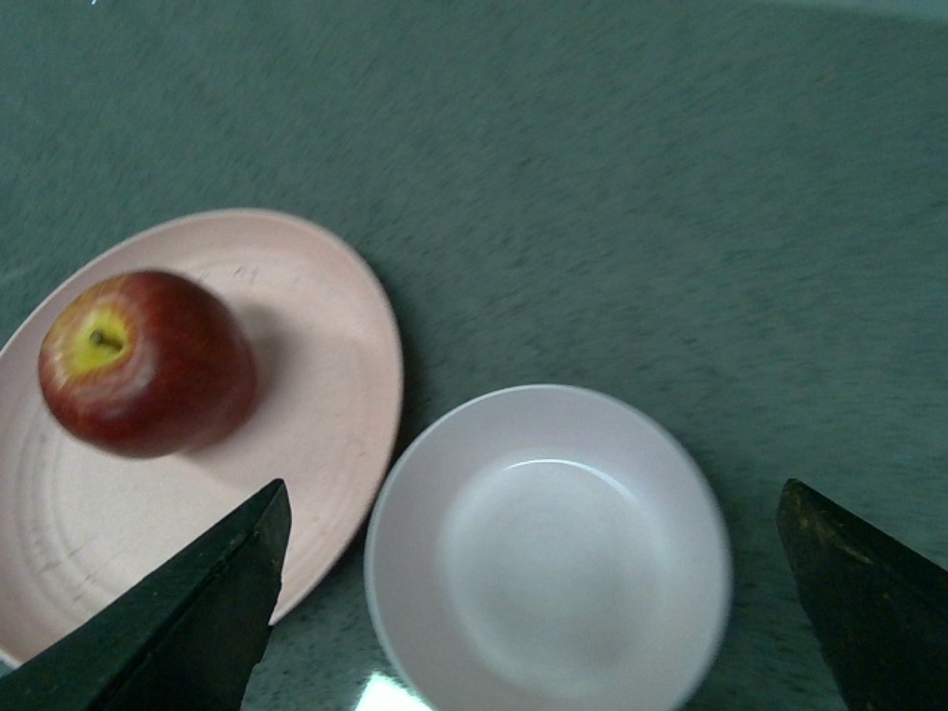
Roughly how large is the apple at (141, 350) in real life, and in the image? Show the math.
Real size ≈ 7.5 cm
Edges: (125, 274), (165, 454)
Apparent size = √((165 - 125)² + (454 - 274)²) = 184 px
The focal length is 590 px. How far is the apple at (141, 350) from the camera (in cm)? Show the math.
Depth = focal length × real size / apparent size = 590 × 7.5 / 184 = 24.0 cm
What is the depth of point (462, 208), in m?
0.323
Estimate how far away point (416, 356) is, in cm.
28.9
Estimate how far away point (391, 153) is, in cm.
35.1
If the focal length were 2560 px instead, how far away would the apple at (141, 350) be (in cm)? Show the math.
Depth = focal length × real size / apparent size = 2560 × 7.5 / 184 = 104.3 cm
